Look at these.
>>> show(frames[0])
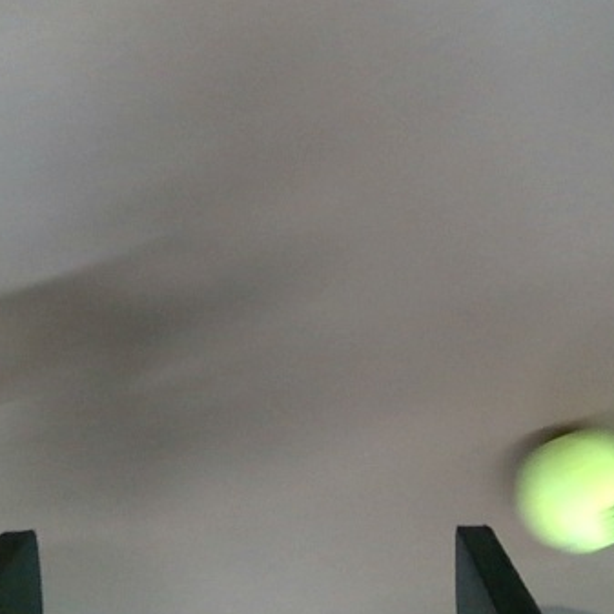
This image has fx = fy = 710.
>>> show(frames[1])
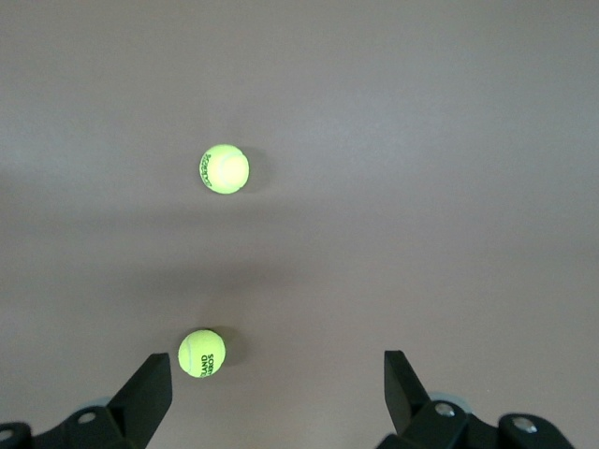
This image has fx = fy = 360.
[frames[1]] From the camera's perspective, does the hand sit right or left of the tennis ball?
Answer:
right
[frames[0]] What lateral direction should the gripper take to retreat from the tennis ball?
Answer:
left
